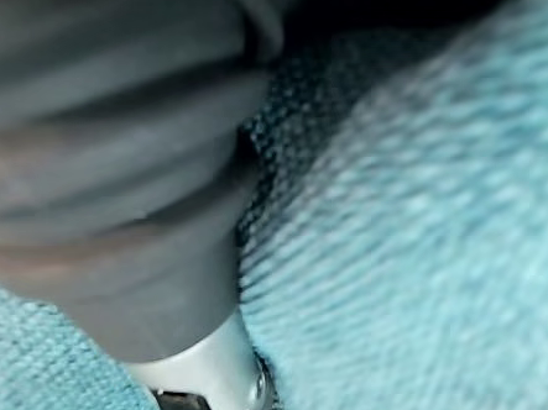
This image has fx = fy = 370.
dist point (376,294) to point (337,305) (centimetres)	0.8
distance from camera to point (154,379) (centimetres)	7.9
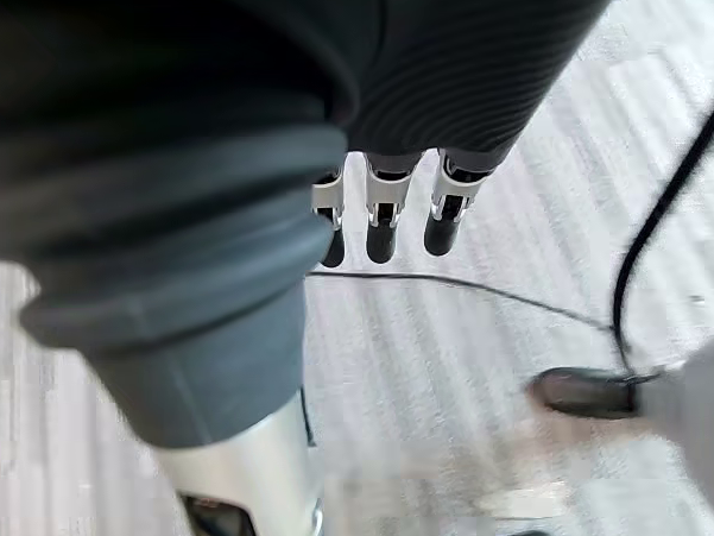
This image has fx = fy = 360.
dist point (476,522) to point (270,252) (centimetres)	59.3
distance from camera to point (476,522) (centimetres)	49.3
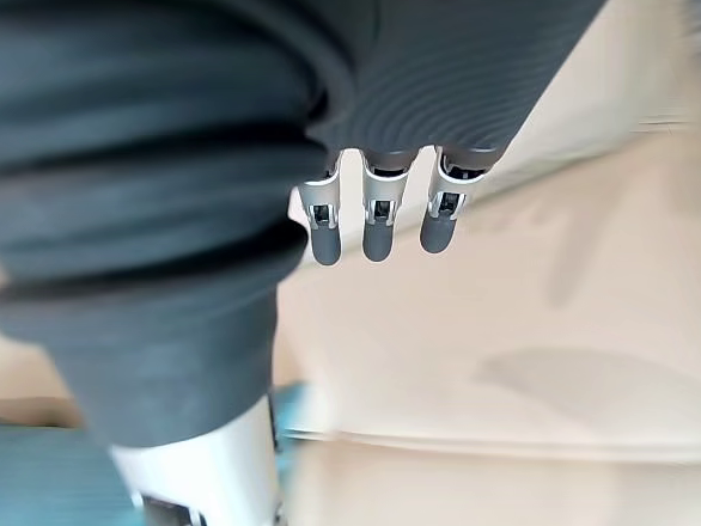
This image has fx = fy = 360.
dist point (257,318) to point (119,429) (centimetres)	3.0
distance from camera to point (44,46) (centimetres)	3.6
